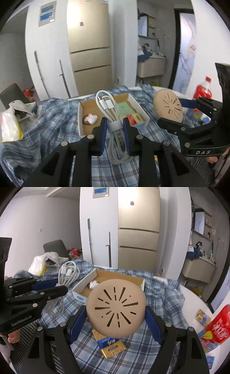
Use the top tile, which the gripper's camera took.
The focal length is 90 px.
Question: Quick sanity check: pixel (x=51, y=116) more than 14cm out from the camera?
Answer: yes

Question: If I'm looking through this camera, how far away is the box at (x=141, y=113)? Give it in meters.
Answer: 0.335m

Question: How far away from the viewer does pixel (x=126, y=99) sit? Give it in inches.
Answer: 17.4in

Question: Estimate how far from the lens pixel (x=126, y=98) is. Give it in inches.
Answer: 17.2in

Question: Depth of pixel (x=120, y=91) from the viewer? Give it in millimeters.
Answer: 514mm

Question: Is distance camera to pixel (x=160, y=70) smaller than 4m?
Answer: yes

